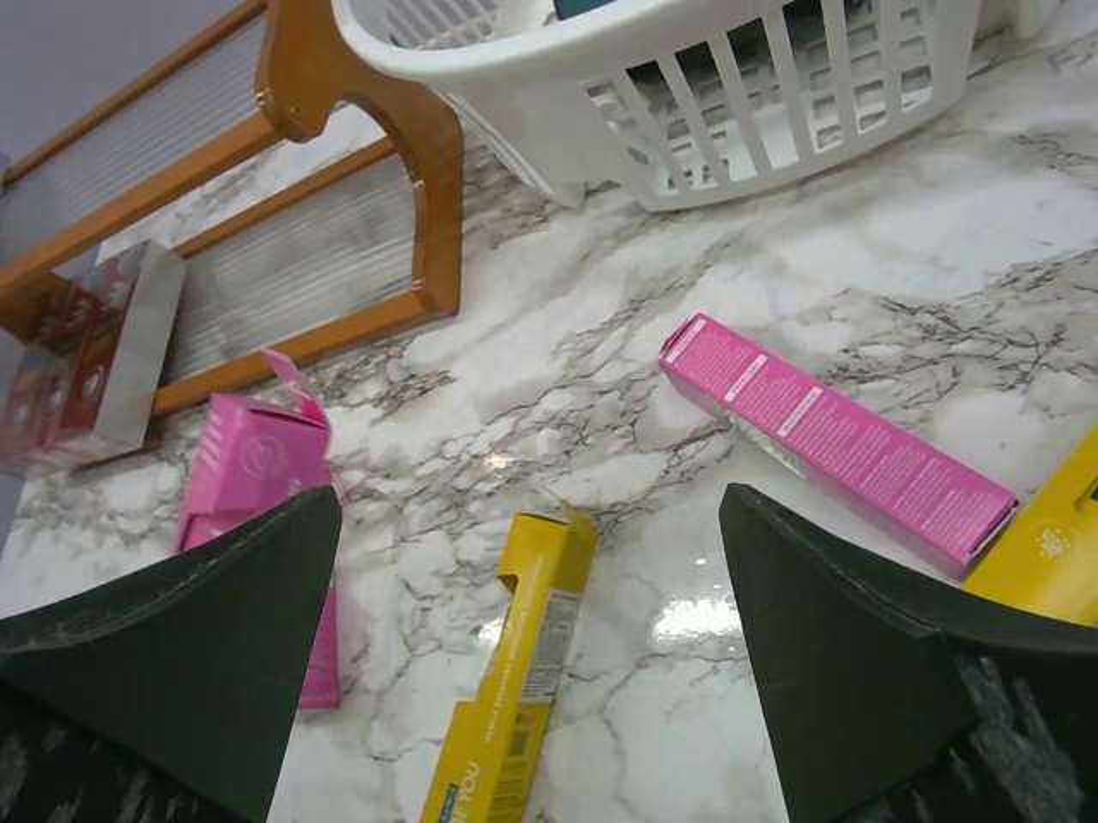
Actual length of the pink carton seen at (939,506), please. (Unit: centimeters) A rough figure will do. I'd guess 16 centimeters.
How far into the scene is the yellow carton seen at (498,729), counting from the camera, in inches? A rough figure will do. 12 inches from the camera.
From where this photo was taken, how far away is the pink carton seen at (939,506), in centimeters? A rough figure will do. It's about 25 centimeters away.
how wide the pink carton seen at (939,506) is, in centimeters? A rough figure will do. Roughly 4 centimeters.
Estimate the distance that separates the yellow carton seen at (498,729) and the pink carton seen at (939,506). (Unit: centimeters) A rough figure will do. Somewhere around 21 centimeters.
